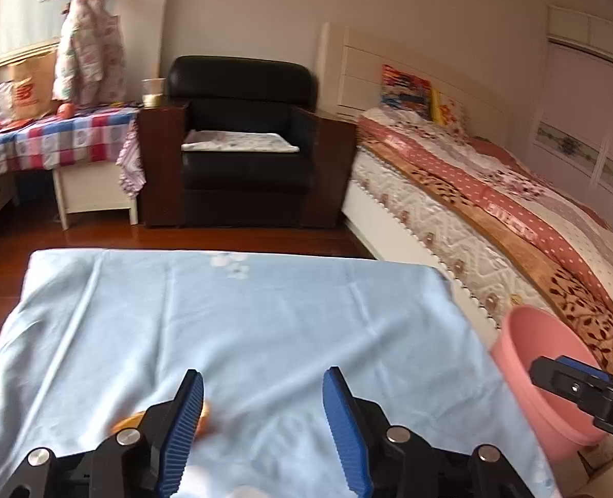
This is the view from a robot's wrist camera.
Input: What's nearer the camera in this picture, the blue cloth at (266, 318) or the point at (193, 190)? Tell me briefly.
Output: The blue cloth at (266, 318), by the look of it.
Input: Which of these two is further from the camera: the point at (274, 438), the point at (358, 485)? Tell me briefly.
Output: the point at (274, 438)
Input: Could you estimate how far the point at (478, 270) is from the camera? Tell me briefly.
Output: The depth is 79.2 cm.
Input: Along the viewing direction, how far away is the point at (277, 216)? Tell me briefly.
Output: Roughly 143.4 cm from the viewpoint.
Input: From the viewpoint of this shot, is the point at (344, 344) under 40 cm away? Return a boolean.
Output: True
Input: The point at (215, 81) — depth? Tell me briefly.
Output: The point at (215, 81) sits about 149.6 cm away.
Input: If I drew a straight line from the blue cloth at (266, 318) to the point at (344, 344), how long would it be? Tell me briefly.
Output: roughly 8.0 cm
